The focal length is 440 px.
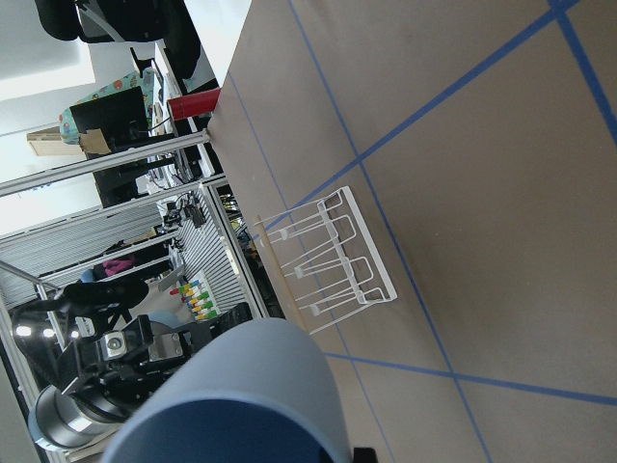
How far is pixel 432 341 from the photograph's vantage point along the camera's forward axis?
798mm

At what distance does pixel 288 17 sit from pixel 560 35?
0.54 m

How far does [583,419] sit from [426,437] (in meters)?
0.47

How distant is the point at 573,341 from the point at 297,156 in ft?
2.20

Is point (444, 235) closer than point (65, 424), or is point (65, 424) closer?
point (65, 424)

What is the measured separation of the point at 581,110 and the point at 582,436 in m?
0.41

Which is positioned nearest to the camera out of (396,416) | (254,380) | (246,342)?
(254,380)

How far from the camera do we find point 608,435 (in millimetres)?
523

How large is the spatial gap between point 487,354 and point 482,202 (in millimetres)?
250

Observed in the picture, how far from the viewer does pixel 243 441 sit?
18.6cm

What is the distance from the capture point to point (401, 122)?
0.65 metres

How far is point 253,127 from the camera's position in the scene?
1.21 meters

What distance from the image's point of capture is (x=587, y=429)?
54.9cm

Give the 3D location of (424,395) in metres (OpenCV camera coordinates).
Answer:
(0.233, 0.333, 0.892)

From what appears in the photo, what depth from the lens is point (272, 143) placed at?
1121mm

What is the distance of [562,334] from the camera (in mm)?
529

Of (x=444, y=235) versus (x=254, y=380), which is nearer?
(x=254, y=380)

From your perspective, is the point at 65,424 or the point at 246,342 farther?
the point at 65,424

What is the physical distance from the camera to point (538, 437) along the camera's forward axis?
0.64 m

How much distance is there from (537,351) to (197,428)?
534mm

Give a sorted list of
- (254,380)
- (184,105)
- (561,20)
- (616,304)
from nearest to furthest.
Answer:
(254,380) → (561,20) → (616,304) → (184,105)

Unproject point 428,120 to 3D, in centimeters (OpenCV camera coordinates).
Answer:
(16.1, -14.8, 59.8)

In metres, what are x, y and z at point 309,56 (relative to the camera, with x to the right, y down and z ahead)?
(0.002, -0.314, 0.803)
